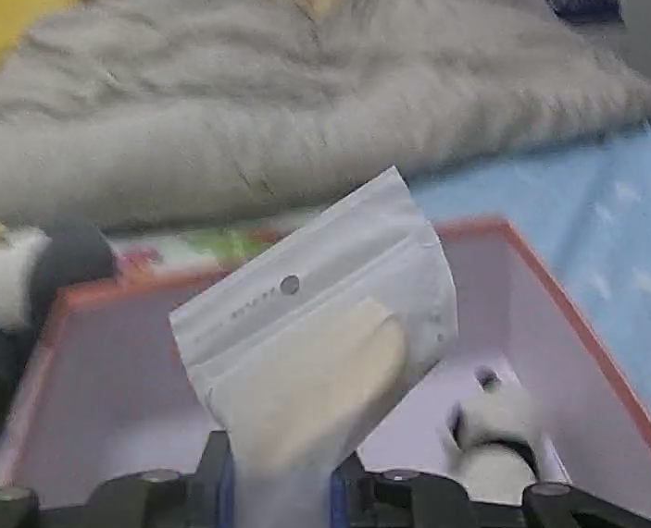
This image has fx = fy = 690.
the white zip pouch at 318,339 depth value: 0.17 m.
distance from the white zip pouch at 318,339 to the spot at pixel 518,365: 0.35 m.
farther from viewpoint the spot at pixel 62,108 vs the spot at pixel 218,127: The spot at pixel 62,108.
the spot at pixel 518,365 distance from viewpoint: 0.48 m.
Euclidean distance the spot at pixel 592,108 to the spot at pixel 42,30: 0.95 m.
